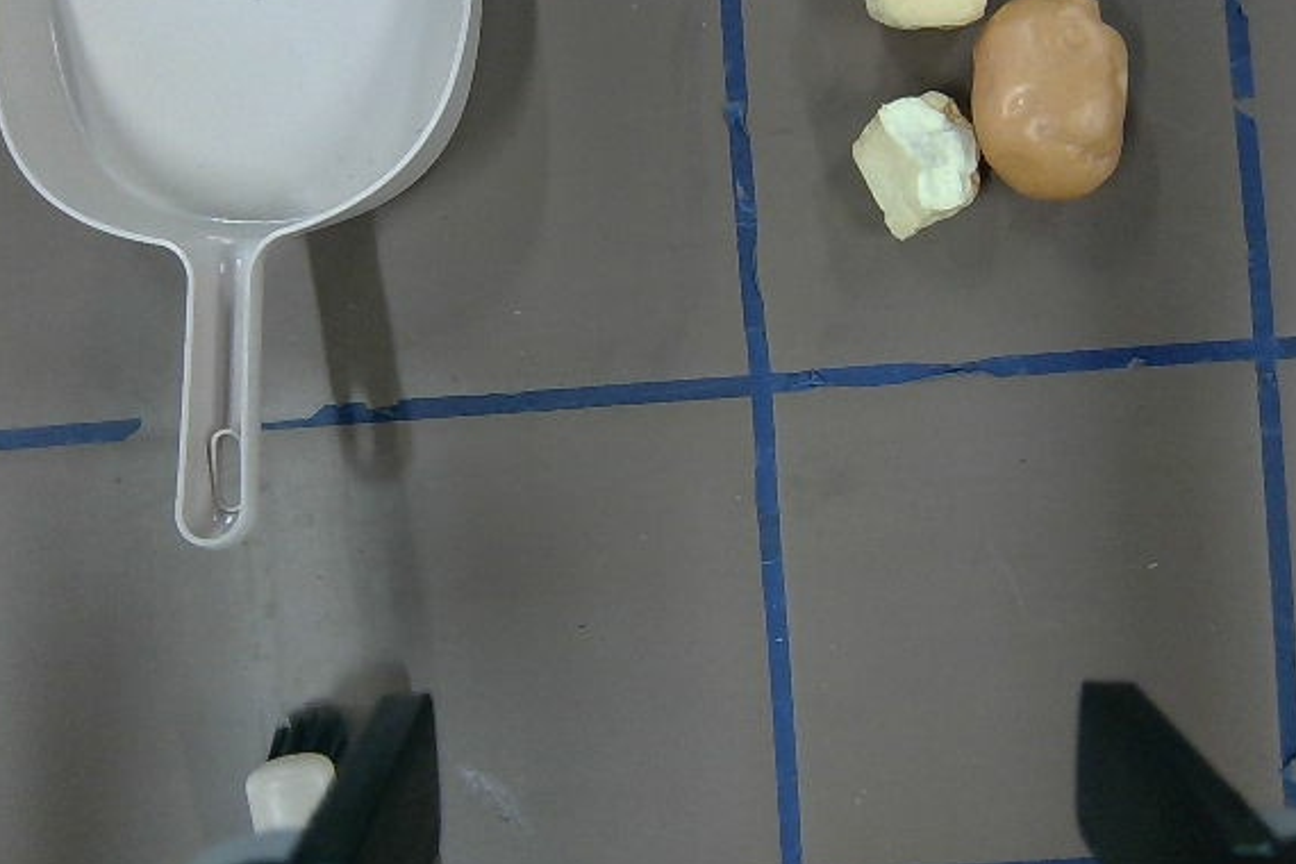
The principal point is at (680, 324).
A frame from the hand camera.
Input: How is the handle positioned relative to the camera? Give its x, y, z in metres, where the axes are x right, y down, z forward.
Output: (-0.197, -0.024, 0.454)
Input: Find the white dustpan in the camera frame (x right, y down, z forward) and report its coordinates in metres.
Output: (-0.224, -0.116, 0.511)
